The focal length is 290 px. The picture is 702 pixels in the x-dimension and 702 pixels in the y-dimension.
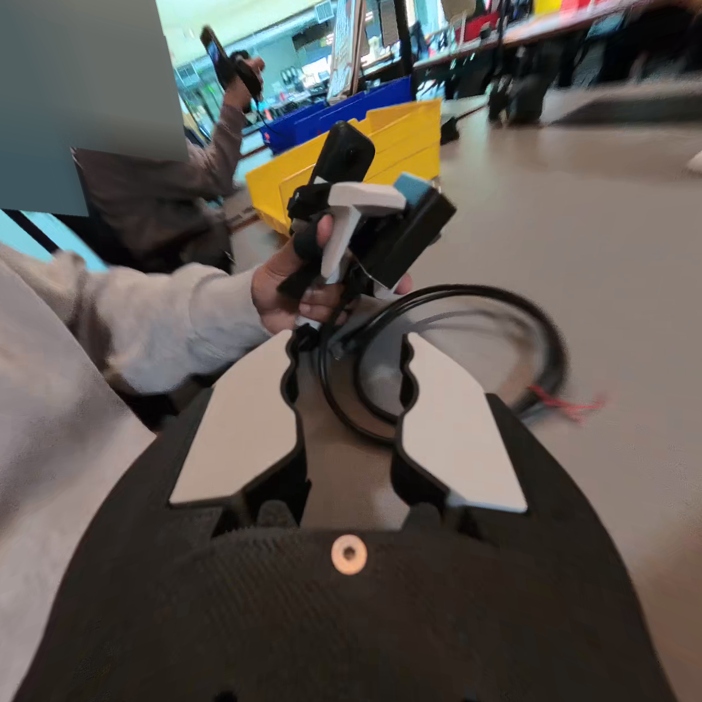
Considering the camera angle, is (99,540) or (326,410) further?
(326,410)

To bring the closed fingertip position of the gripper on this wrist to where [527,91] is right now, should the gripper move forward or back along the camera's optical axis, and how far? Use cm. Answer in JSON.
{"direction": "forward", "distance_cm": 37.4}

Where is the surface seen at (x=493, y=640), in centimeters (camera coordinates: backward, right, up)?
(-4.2, 2.0, -4.1)

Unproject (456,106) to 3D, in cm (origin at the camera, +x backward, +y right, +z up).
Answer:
(-81.9, 29.4, 67.9)

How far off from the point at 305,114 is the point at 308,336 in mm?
1372

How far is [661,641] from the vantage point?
106mm

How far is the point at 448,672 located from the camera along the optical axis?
3.9 cm

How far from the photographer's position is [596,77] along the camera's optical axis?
1.651 m

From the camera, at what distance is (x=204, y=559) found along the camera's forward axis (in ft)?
0.162

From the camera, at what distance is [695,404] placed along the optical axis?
0.154m

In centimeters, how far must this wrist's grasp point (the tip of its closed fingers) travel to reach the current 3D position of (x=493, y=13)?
308.7

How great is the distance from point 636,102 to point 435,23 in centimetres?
620.2

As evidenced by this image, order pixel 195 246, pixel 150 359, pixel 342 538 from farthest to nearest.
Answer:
pixel 195 246
pixel 150 359
pixel 342 538

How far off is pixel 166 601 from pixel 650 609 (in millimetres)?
168

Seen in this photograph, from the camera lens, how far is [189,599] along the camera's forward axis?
0.147 feet

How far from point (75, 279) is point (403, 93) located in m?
0.875

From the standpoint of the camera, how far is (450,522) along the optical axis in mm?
66

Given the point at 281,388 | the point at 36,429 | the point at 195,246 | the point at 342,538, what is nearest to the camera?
the point at 342,538

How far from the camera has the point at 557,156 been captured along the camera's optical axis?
0.412 m

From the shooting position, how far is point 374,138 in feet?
1.341

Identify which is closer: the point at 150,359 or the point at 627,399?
the point at 627,399

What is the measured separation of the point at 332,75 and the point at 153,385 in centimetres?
134.0

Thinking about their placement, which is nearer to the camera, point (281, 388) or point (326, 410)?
point (281, 388)

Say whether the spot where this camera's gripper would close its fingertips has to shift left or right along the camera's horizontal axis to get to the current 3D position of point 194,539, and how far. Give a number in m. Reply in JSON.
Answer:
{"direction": "left", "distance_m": 0.029}

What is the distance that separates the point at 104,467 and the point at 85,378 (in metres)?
0.076

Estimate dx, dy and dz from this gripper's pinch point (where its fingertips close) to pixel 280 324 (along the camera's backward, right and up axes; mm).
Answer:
(-119, -63, 17)

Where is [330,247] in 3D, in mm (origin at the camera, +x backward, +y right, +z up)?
(-197, -14, 69)
